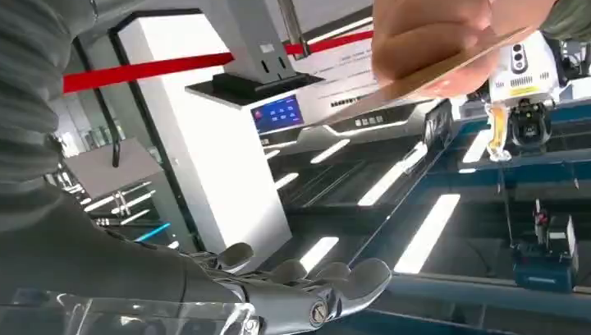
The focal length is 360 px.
Estimate the true distance between the point at (533, 87) and the point at (563, 50). (Unit: m) Return JSON. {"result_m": 0.20}
Estimate the true distance between the point at (298, 51) and the point at (542, 259). (Unit: m) Return JSON. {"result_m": 1.75}
Estimate the true distance between the point at (553, 249) and the point at (237, 28). (Unit: m) Return JSON. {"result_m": 1.93}
